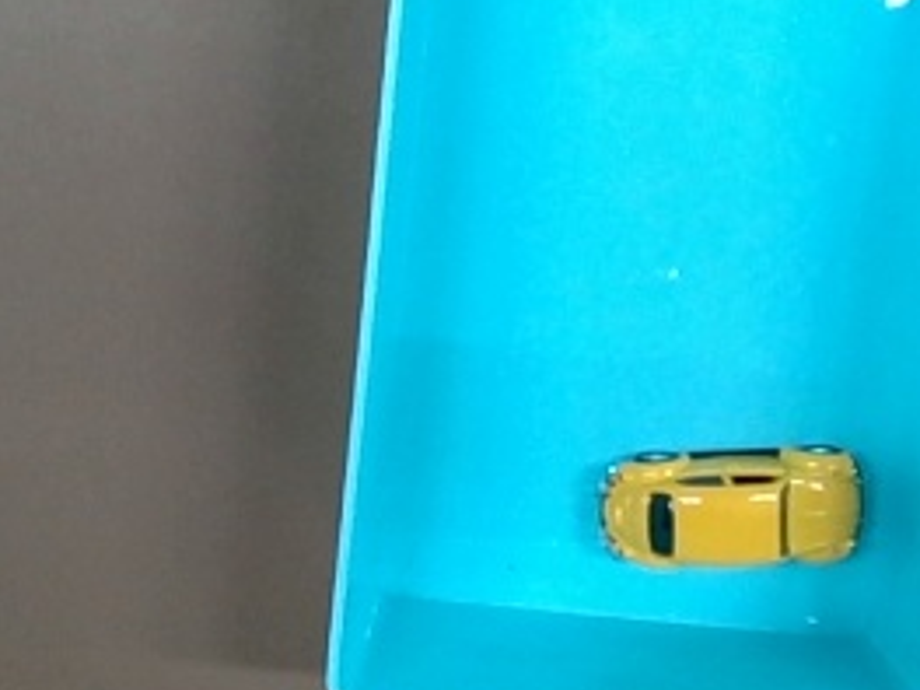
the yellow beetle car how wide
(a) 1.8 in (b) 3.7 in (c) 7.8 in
a
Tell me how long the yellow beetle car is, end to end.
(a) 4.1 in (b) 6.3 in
a
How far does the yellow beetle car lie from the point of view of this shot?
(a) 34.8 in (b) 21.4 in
b
